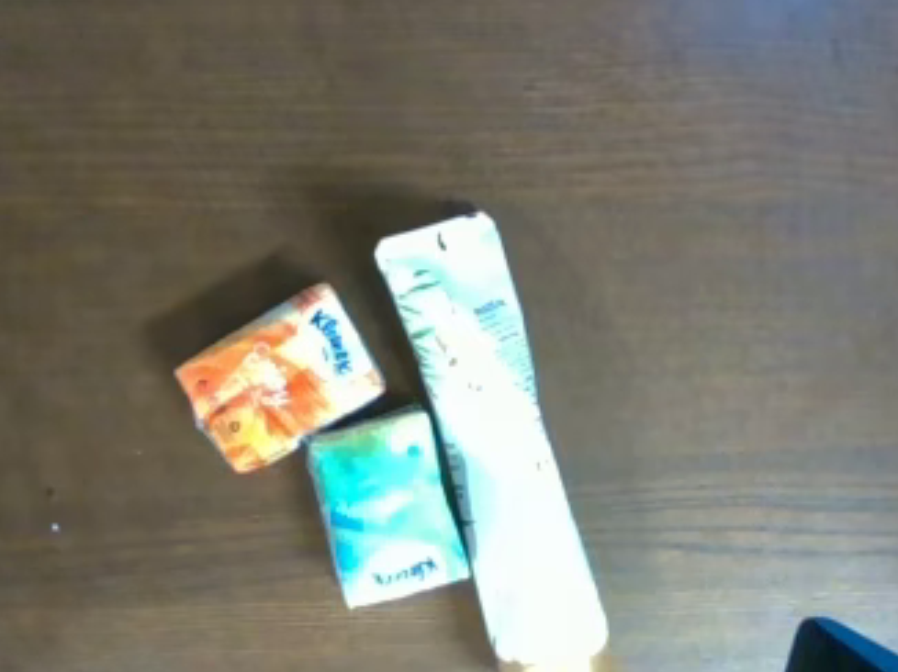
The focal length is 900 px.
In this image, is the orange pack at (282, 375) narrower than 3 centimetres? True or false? False
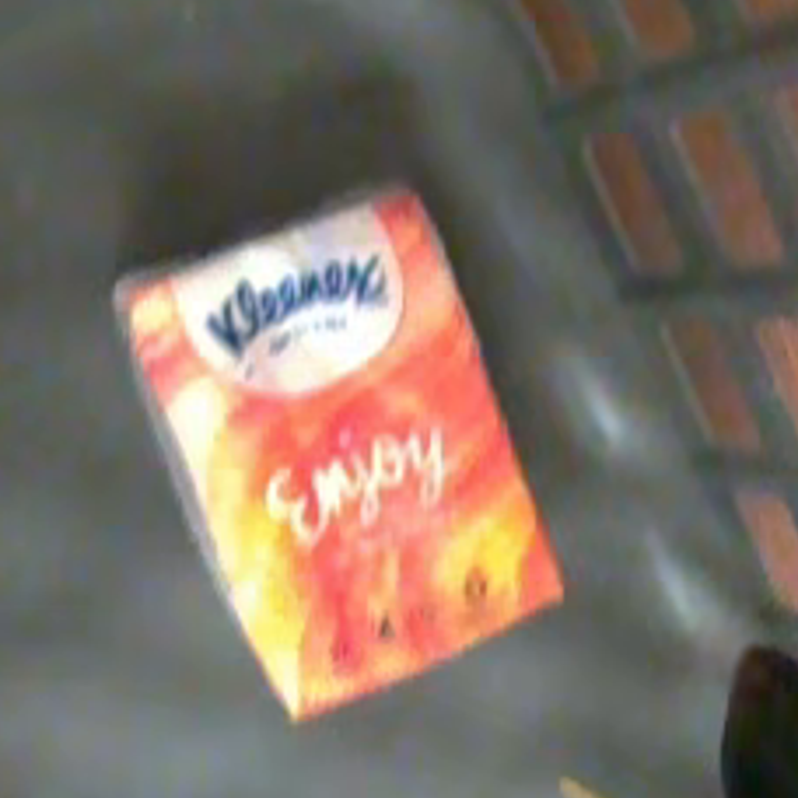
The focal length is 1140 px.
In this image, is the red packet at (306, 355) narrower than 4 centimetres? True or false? False
